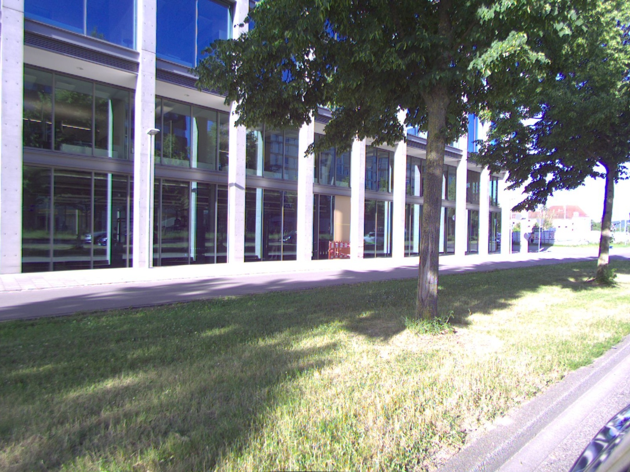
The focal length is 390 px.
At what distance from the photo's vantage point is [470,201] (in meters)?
33.0

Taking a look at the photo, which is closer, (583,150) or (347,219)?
(583,150)

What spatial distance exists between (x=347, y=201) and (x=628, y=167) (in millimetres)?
12972

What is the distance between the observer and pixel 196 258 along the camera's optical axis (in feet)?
60.3

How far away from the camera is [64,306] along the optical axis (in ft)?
23.5

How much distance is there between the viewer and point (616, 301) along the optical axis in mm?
8421

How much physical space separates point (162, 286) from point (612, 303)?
9932mm

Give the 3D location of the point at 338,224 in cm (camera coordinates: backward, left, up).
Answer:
(-2254, -134, 64)

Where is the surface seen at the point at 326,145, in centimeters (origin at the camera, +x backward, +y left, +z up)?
(-847, -25, 189)

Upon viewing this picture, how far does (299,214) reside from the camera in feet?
60.8

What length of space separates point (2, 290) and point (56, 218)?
219 inches

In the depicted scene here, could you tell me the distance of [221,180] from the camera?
17.2m

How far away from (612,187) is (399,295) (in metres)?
8.88

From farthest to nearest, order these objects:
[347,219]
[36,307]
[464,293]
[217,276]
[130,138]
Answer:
[347,219] → [130,138] → [217,276] → [464,293] → [36,307]

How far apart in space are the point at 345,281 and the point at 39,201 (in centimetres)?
1060

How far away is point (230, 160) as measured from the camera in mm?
15877

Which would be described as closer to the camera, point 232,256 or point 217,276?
point 217,276

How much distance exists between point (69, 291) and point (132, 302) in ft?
6.63

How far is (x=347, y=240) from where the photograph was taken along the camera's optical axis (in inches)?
892

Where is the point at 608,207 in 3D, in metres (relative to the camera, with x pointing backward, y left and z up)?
(-12.72, -9.34, 0.89)

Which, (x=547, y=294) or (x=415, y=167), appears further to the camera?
(x=415, y=167)

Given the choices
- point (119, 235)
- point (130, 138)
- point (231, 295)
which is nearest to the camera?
point (231, 295)

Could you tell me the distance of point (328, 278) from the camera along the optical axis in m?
12.0
